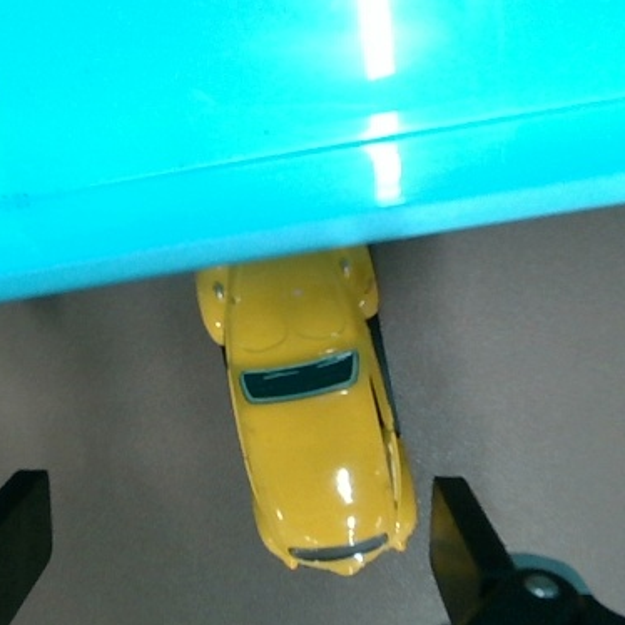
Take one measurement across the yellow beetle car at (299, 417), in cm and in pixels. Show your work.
Actual span ≈ 4.0 cm
Endpoints: (238, 428), (389, 401)
Apparent span = √((389 − 238)² + (428 − 401)²) = 153 px
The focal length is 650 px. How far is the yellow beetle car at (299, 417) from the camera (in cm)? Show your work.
Depth = focal length × actual span / apparent span = 650 × 4.0 / 153 = 17.0 cm
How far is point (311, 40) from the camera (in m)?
0.179
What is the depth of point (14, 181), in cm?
18.9
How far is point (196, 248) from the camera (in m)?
0.094
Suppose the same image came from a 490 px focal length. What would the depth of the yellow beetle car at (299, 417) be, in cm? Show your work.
Depth = focal length × actual span / apparent span = 490 × 4.0 / 153 = 12.8 cm
